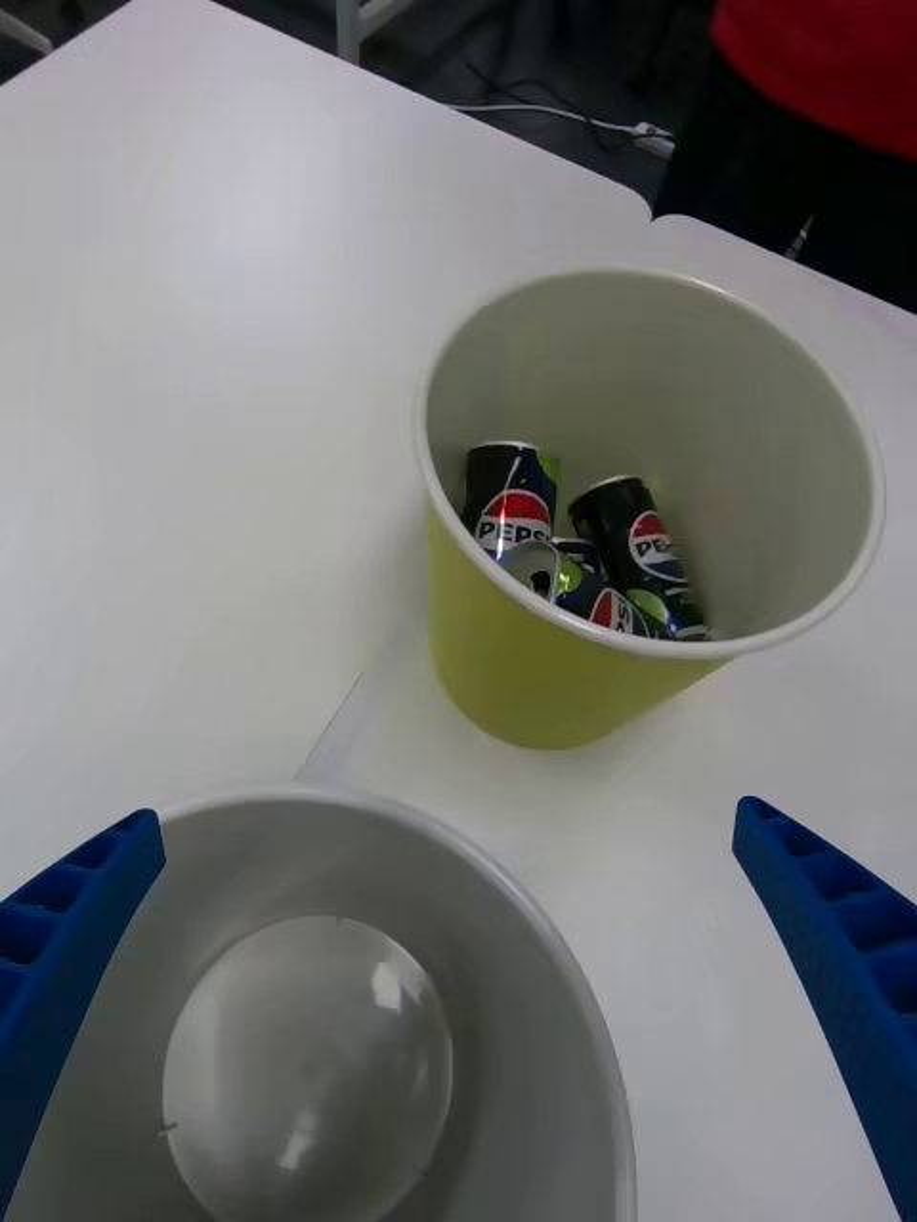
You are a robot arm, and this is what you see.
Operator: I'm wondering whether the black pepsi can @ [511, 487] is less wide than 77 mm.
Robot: yes
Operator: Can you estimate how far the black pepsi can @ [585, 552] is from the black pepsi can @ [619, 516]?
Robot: about 29 mm
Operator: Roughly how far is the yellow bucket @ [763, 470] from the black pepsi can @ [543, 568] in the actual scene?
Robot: about 123 mm
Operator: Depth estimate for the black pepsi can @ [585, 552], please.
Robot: about 445 mm
